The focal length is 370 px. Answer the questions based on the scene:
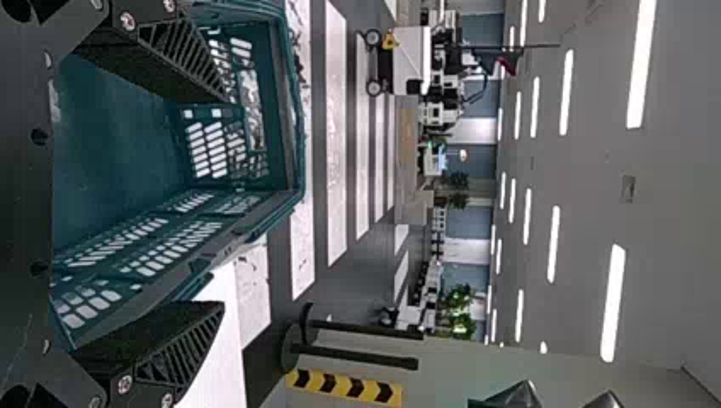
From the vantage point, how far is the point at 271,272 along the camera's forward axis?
7.387 feet

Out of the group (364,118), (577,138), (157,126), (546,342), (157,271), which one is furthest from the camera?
(546,342)

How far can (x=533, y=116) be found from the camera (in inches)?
314.11

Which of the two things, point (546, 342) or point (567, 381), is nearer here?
point (567, 381)

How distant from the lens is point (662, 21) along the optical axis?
307.7 cm

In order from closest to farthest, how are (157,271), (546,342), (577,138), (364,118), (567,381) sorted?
1. (157,271)
2. (567,381)
3. (364,118)
4. (577,138)
5. (546,342)

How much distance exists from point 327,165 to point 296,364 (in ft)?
5.14

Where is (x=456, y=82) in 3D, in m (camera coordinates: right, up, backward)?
(2.425, 3.037, -9.313)

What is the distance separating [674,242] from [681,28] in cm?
164.6

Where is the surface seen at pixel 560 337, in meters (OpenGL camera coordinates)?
(2.894, -1.965, -5.308)

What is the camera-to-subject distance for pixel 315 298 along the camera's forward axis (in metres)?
3.02

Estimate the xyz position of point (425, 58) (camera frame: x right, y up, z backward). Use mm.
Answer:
(723, 1595, -4078)

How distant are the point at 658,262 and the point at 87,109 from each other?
147.83 inches

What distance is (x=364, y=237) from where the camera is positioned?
4568mm

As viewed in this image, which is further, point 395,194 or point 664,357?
point 395,194

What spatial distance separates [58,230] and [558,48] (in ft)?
24.03

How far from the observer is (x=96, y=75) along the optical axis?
33.8 cm

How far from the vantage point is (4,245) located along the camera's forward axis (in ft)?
0.37

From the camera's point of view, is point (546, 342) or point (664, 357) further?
point (546, 342)

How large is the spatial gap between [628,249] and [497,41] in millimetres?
10886

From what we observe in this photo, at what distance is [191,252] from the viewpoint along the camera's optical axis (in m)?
0.29

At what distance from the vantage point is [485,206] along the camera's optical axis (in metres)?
13.46

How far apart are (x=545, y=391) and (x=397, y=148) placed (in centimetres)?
470.2
